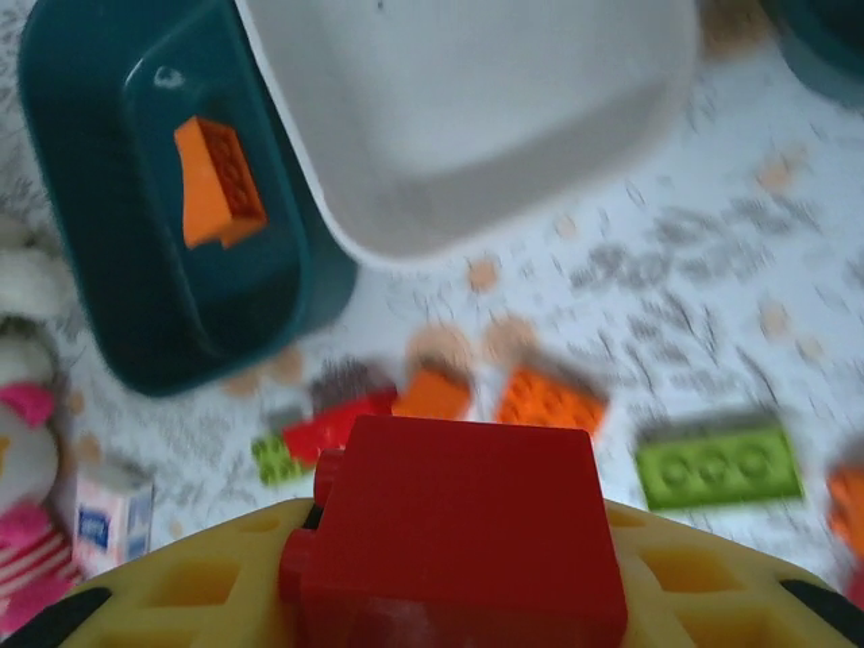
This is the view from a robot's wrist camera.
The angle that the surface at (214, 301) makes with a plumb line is 90 degrees.
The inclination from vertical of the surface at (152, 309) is 6 degrees.
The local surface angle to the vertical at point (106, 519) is 87 degrees.
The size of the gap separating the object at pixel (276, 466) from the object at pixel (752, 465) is 184 millimetres.
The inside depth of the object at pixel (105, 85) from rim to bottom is 63 millimetres.
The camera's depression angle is 66 degrees.
